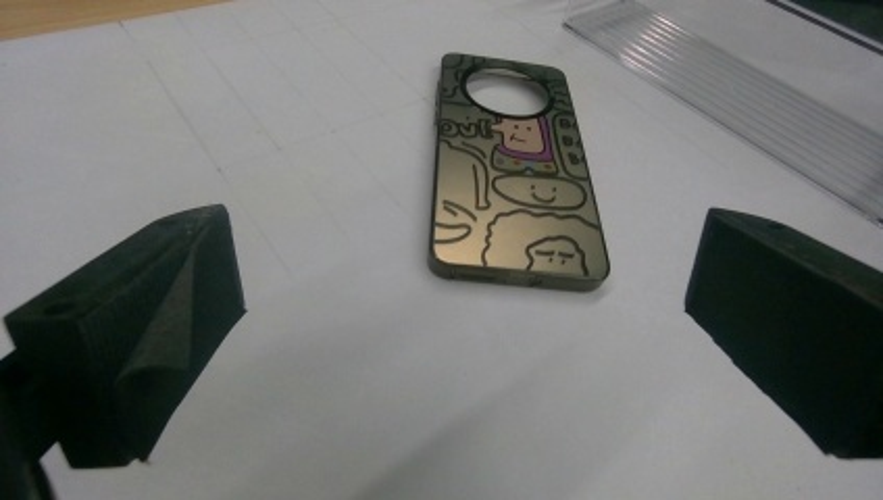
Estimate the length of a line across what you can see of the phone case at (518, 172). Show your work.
Actual size ≈ 7.7 cm
Opposite edges: (435, 169), (587, 175)
Apparent size = √((587 - 435)² + (175 - 169)²) = 152 px
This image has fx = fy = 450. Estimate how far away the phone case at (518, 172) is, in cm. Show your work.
Distance = focal length · actual size / apparent size = 450 · 7.7 / 152 = 22.8 cm
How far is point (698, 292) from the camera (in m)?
0.080
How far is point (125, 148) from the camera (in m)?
0.212
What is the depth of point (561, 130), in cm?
24.8
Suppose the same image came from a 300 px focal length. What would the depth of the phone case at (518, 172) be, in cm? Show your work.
Distance = focal length · actual size / apparent size = 300 · 7.7 / 152 = 15.2 cm
